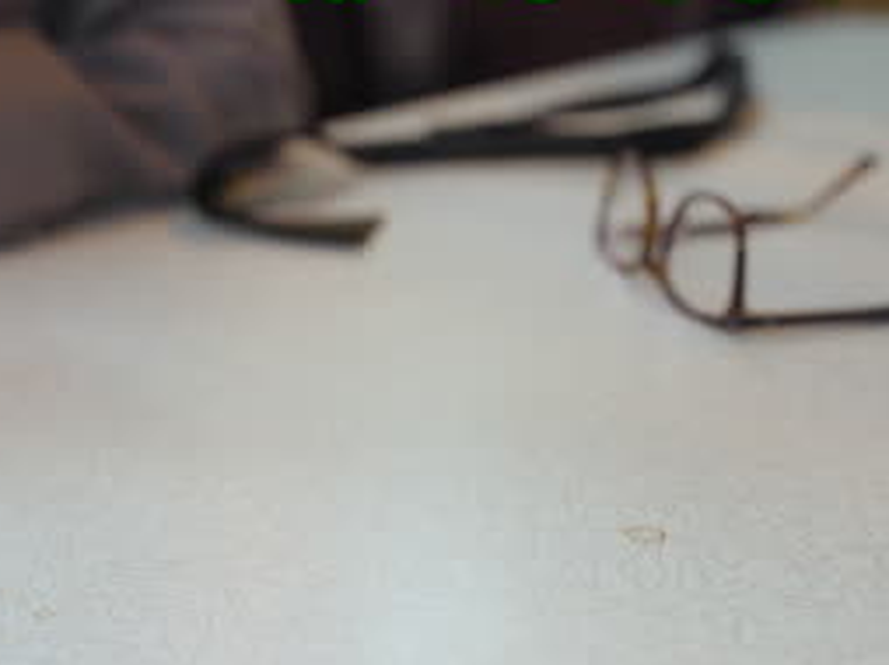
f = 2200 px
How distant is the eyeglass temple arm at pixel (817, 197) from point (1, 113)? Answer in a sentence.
It comes to 322 millimetres.
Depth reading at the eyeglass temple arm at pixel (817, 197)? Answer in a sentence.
It's 869 millimetres away.
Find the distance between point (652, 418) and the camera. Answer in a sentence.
It's 676 millimetres away.
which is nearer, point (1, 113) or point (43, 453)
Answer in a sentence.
Point (43, 453) sits closer.
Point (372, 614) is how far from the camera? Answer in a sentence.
The depth is 583 millimetres.
